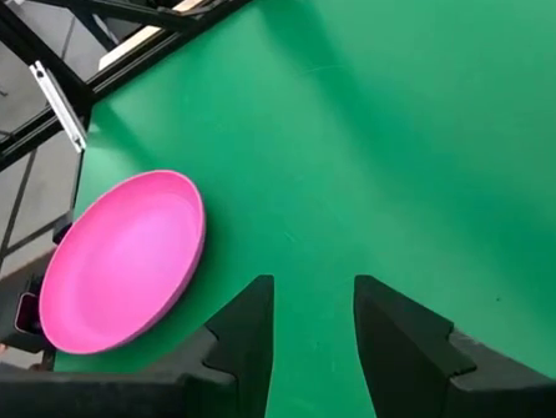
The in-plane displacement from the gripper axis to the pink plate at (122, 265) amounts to 6.6 in left and 5.2 in down.
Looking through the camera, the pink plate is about 16.2 in away.
